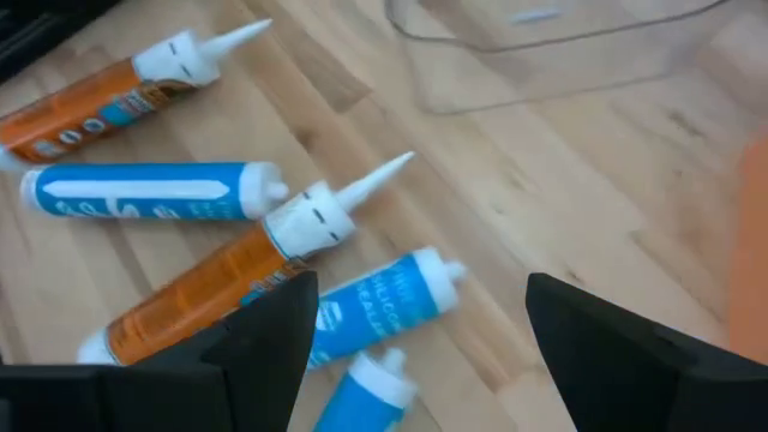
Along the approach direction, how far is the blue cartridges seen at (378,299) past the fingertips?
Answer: 13.1 centimeters
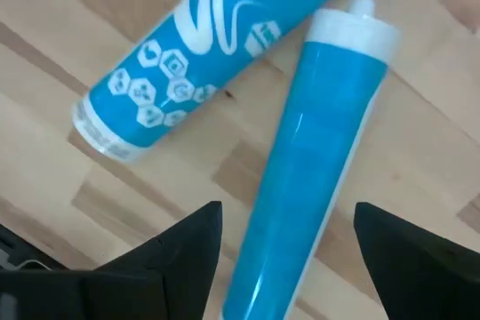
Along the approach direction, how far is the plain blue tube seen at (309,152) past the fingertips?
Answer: 5.3 centimeters
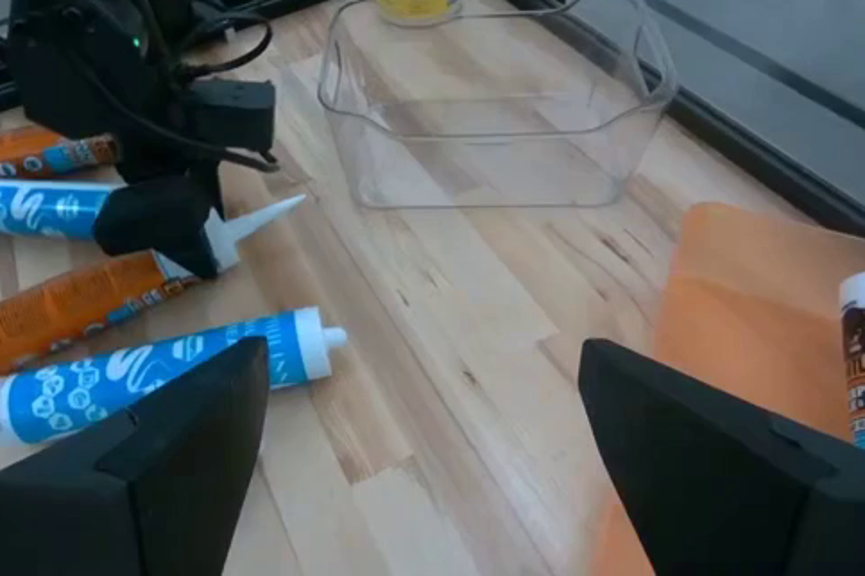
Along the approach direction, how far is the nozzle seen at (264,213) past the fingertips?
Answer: 37.1 centimeters
